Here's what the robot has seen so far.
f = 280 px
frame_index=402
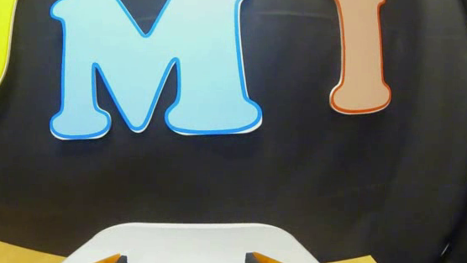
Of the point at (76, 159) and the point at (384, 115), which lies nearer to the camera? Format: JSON {"value": "point at (76, 159)"}
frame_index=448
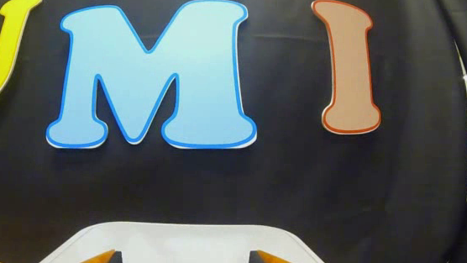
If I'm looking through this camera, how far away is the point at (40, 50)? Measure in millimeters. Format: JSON {"value_mm": 395}
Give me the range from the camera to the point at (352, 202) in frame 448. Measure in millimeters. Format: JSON {"value_mm": 488}
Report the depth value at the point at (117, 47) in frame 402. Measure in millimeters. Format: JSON {"value_mm": 372}
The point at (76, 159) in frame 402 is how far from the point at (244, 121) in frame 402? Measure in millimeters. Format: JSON {"value_mm": 303}
